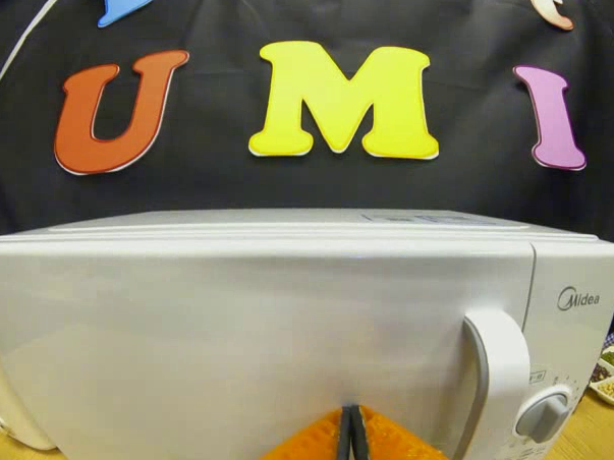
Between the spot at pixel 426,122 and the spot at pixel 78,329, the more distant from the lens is the spot at pixel 426,122.
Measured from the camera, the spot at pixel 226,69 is 0.540 metres away.
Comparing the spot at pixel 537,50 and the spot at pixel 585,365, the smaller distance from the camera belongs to the spot at pixel 585,365.
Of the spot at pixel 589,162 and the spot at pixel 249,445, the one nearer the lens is the spot at pixel 249,445.
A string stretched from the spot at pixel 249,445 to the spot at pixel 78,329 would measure 0.105 metres.
